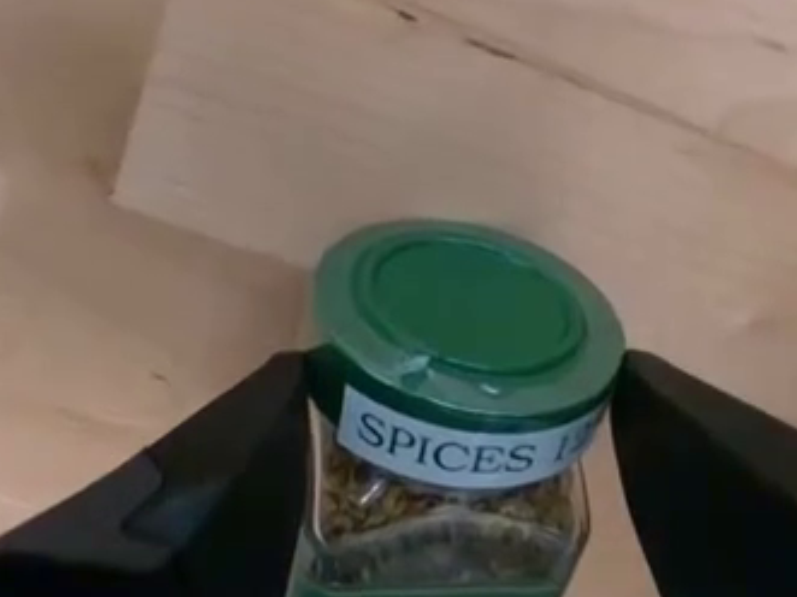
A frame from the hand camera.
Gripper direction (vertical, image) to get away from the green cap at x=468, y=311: down.
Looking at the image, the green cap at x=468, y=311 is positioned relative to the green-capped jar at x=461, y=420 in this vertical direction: up.
